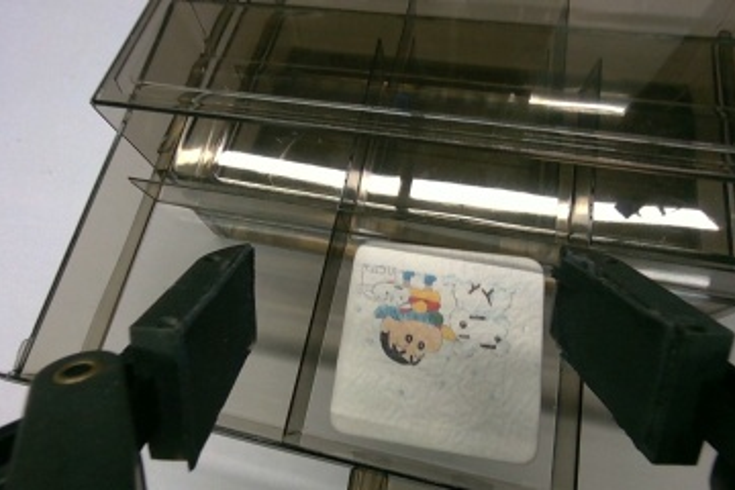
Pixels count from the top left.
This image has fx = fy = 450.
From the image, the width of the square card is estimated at 56 mm.
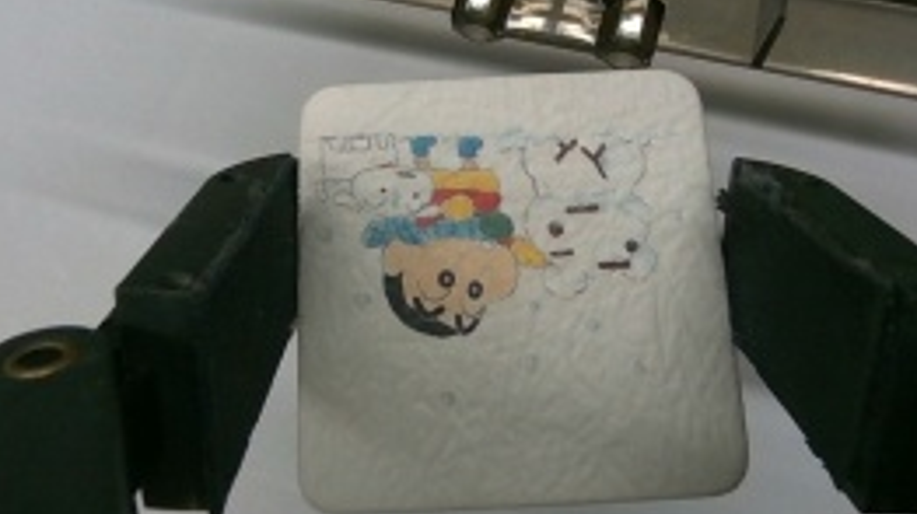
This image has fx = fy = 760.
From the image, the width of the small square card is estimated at 51 mm.
